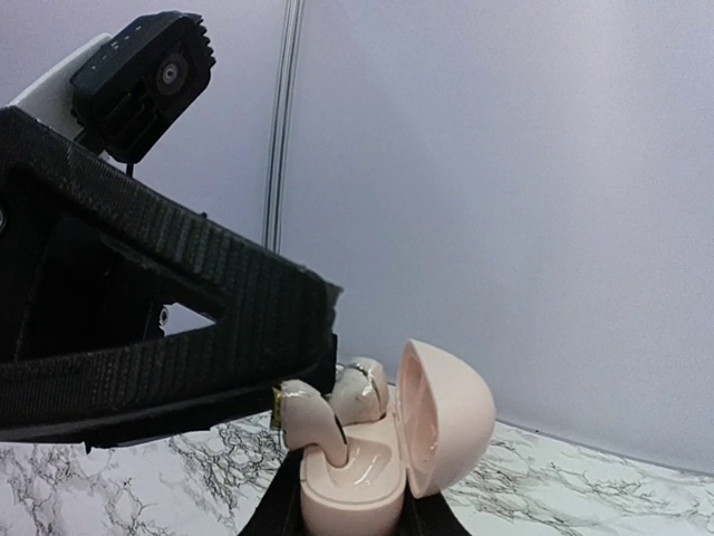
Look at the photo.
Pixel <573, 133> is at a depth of 0.505 m.
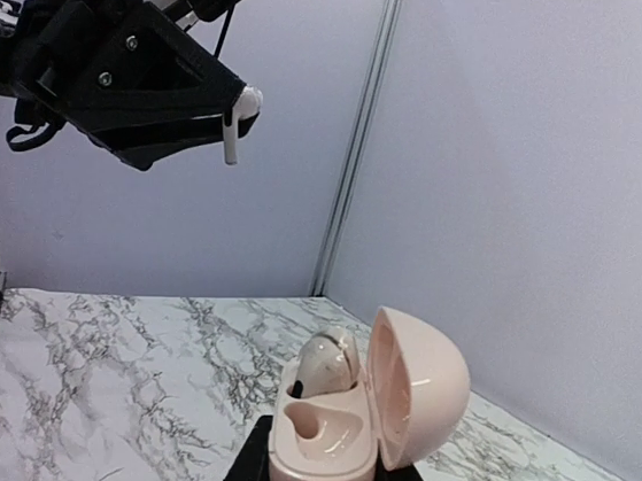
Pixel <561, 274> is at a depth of 0.571 m.
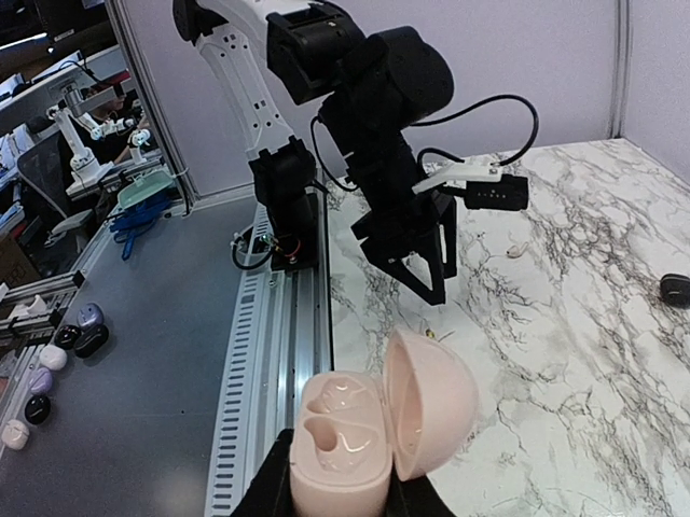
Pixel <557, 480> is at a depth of 0.234 m.
